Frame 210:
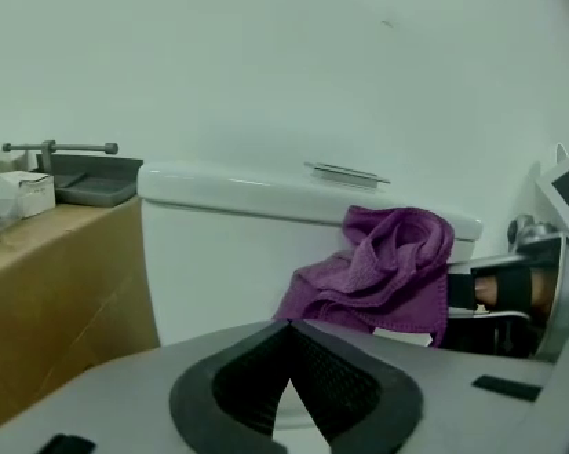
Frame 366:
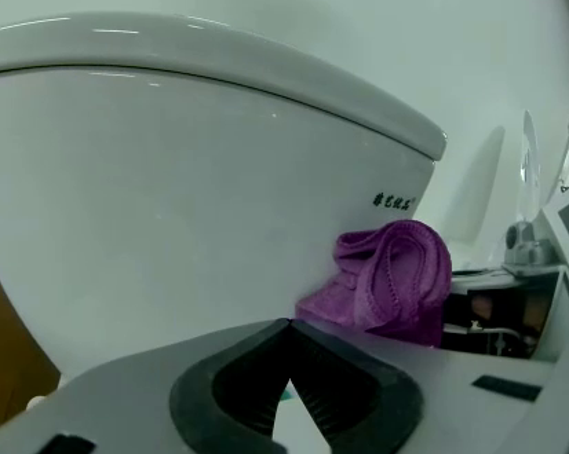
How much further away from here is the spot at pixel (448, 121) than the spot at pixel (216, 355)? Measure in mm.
308 millimetres
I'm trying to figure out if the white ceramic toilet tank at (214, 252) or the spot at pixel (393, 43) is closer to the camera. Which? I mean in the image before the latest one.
The white ceramic toilet tank at (214, 252)
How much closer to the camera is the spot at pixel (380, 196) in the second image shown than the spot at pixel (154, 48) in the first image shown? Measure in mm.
110 millimetres
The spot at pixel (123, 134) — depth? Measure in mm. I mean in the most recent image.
72 millimetres
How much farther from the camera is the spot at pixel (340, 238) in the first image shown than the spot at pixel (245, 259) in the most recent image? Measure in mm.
35 millimetres
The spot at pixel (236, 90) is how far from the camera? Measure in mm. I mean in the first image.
291 millimetres
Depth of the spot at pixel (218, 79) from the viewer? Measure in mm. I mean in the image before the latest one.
281 millimetres
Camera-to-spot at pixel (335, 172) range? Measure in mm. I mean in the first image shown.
185 millimetres
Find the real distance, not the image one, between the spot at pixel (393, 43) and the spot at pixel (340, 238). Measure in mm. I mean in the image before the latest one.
410 millimetres
